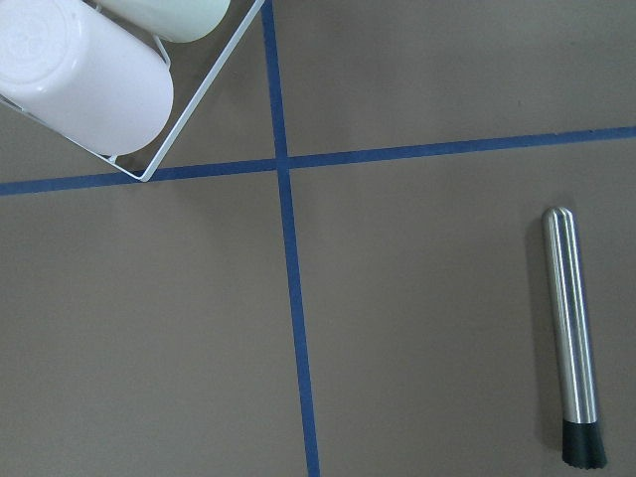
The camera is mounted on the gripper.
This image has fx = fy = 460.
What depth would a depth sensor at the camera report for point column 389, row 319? About 38.4 cm from the camera.
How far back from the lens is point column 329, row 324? It's roughly 38.2 cm from the lens.
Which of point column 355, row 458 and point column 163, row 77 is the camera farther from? I'd go with point column 355, row 458.
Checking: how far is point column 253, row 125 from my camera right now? Close to 38.2 cm.
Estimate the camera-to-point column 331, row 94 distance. It's roughly 38.7 cm from the lens.
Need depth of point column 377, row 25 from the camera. 39.0 cm.
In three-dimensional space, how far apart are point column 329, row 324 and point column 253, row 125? About 17.6 cm apart.
